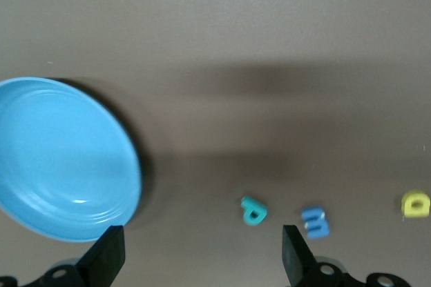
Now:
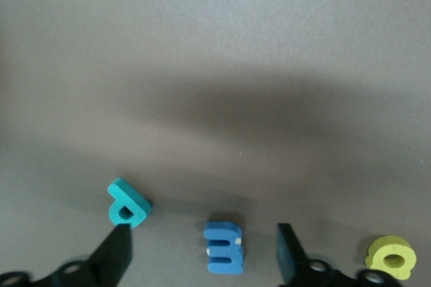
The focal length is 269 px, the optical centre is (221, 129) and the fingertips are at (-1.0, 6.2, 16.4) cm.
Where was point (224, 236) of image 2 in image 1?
[313, 214]
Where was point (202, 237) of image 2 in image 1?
[300, 218]
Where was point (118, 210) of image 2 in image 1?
[249, 215]
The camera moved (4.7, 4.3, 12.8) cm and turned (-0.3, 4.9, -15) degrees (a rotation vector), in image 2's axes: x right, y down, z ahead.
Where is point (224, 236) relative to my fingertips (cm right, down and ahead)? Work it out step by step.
Same point in image 1: (313, 214)
Lens distortion: small
With the camera's turn undone = (313, 214) rotated by (0.3, -4.9, 15) degrees = (264, 228)
Shift in x = 264 − 224 = 40 px
Pixels from centre = 264 − 221 = 43 px
Depth = (focal length × move right − pixels from centre × move ahead) ÷ shift = (269 × 4.7 − 43 × 12.8) ÷ 40 = (1264.3 − 550.4) ÷ 40 = 713.9 ÷ 40 = 17.8 cm
Right of the camera = (x − centre x) × depth ÷ focal length = (224 − 221) × 17.8 ÷ 269 = 0.2 cm
Down from the camera = (y − centre y) × depth ÷ focal length = (236 − 129) × 17.8 ÷ 269 = 7.1 cm
Offset = (right, down, depth) − fingertips = (0.2, 7.1, 17.8) − (-1.0, 6.2, 16.4) = (1.2, 0.9, 1.4) cm
Between the fingers? maybe
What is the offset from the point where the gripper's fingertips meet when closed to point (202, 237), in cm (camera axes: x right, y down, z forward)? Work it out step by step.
Same point in image 1: (300, 218)
Lens distortion: small
With the camera's turn undone = (300, 218) rotated by (0.3, -4.9, 15) degrees = (251, 229)
Shift in x = 251 − 202 = 49 px
Pixels from centre = 251 − 221 = 30 px
Depth = (focal length × move right − pixels from centre × move ahead) ÷ shift = (269 × 4.7 − 30 × 12.8) ÷ 49 = (1264.3 − 384) ÷ 49 = 880.3 ÷ 49 = 18.0 cm
Right of the camera = (x − centre x) × depth ÷ focal length = (202 − 221) × 18.0 ÷ 269 = -1.3 cm
Down from the camera = (y − centre y) × depth ÷ focal length = (237 − 129) × 18.0 ÷ 269 = 7.2 cm
Offset = (right, down, depth) − fingertips = (-1.3, 7.2, 18.0) − (-1.0, 6.2, 16.4) = (-0.3, 1.0, 1.6) cm
Between the fingers? maybe
